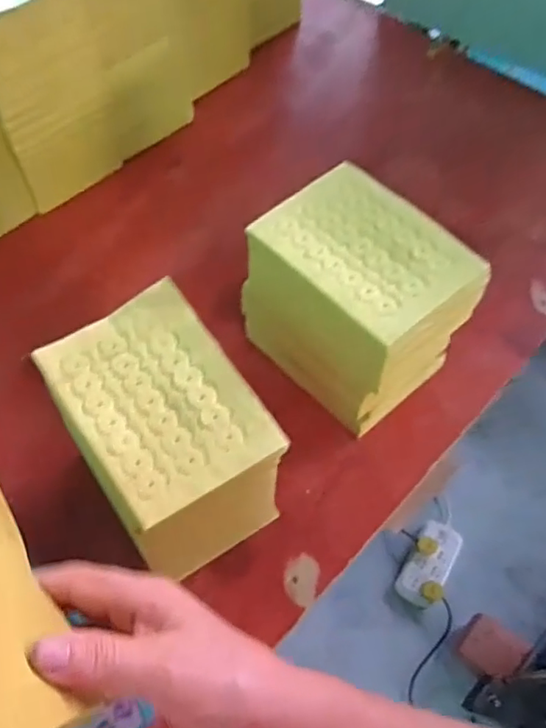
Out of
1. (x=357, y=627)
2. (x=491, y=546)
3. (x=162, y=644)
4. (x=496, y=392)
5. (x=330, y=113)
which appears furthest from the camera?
(x=491, y=546)

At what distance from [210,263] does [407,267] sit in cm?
24.0

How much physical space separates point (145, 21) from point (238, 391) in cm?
46.9

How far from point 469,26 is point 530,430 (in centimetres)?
95.9

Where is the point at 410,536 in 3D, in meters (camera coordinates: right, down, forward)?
(0.332, 0.434, 1.357)

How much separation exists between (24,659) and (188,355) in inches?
9.49

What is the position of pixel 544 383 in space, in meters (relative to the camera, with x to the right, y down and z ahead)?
(0.668, 0.071, 1.498)

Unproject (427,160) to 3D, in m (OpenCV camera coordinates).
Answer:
(0.186, -0.244, 0.788)

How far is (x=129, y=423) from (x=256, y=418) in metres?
0.088

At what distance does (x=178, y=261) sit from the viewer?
25.02 inches

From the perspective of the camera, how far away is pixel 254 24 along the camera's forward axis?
778 millimetres

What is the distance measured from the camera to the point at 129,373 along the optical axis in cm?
39.5

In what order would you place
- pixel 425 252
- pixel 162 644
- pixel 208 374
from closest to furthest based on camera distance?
pixel 162 644 → pixel 208 374 → pixel 425 252

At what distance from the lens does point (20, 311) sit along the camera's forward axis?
60.3 cm

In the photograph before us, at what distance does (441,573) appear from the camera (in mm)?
1311

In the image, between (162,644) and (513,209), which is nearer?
(162,644)

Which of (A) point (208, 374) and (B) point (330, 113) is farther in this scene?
(B) point (330, 113)

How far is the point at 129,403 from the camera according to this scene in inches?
15.03

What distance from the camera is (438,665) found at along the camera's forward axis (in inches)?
45.14

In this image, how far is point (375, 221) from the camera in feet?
1.643

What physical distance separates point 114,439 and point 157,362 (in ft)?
0.225

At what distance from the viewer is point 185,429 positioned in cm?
37.4

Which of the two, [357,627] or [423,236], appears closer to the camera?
[423,236]
